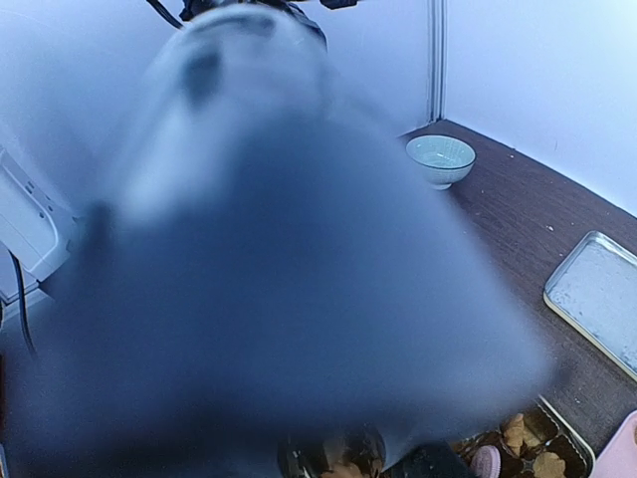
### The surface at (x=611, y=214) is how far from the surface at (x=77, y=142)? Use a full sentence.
The actual distance between the surface at (x=77, y=142) and the surface at (x=611, y=214) is close to 86.5 centimeters.

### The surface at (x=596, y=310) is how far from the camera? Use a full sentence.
The z-distance from the camera to the surface at (x=596, y=310) is 30.7 centimeters.

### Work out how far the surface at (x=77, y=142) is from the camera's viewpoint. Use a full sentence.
From where the picture was taken, the surface at (x=77, y=142) is about 40.0 centimeters away.

